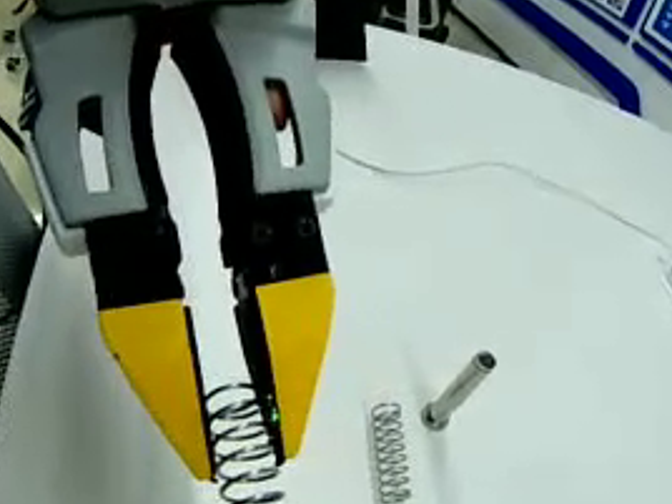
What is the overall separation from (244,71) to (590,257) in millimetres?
434

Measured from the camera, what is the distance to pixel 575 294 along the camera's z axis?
1.363ft

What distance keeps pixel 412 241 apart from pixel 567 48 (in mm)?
3312

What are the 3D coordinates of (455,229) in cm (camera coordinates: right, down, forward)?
(9.7, -1.9, 42.3)

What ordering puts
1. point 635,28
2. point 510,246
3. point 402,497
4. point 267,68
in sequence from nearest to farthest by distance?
1. point 267,68
2. point 402,497
3. point 510,246
4. point 635,28

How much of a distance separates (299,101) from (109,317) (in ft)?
0.248

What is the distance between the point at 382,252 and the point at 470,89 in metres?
0.415

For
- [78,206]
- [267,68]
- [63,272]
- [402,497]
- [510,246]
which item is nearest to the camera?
[78,206]

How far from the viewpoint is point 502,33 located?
12.353 ft

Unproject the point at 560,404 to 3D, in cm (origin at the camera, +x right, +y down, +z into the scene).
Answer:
(15.2, 9.9, 31.9)

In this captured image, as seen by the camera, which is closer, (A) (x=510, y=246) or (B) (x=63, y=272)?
(B) (x=63, y=272)

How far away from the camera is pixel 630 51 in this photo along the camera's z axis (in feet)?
8.185

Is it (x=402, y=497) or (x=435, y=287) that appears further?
(x=435, y=287)

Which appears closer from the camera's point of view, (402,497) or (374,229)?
(402,497)

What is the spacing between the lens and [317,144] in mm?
140

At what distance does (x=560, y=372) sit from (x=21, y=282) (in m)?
0.365

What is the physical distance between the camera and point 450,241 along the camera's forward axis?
40.8cm

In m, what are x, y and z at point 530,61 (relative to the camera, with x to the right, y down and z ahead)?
(1.421, -1.356, 3.441)

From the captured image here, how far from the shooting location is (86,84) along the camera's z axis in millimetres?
117

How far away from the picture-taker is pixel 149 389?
4.73 inches

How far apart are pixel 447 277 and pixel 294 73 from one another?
262 millimetres

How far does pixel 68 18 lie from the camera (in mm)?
115

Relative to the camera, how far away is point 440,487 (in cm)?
25.1
